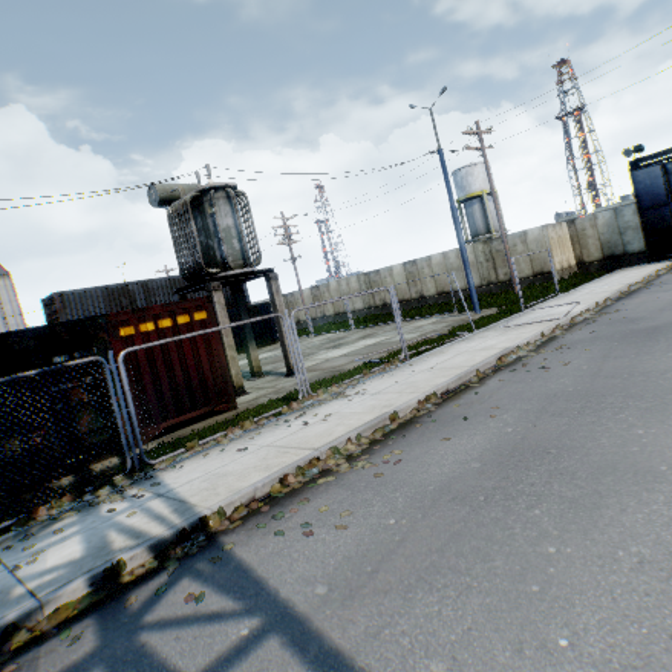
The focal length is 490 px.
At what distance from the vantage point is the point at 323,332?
3146 centimetres

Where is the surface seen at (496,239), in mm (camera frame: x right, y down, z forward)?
(10401, -6275, 30523)

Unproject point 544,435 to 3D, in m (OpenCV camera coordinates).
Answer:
(2.81, 1.31, 6.53)

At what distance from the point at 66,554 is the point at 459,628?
15.9 feet

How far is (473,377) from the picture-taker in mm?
10677

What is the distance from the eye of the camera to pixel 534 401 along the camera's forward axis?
8.04 metres

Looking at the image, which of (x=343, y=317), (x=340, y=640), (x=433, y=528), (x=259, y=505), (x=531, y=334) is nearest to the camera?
(x=340, y=640)

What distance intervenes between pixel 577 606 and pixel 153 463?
724cm

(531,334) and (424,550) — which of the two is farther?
(531,334)

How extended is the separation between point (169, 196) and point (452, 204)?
1222 cm

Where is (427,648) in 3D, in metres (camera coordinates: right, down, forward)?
(0.63, 2.08, 3.45)

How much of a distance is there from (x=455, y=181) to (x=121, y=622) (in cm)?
5202

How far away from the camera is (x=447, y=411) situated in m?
8.79

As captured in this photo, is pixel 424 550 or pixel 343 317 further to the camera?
pixel 343 317

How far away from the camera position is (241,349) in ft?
107

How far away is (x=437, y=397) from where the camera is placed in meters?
9.72

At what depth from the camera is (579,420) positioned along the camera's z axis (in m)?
6.75

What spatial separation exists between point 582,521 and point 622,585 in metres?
0.91

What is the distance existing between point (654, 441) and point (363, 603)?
12.5 ft

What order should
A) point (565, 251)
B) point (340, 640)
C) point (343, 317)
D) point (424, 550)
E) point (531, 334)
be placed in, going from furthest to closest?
point (343, 317) > point (565, 251) > point (531, 334) > point (424, 550) > point (340, 640)

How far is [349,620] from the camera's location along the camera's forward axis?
13.0ft

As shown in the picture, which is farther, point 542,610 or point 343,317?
point 343,317

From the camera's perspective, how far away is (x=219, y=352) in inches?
502
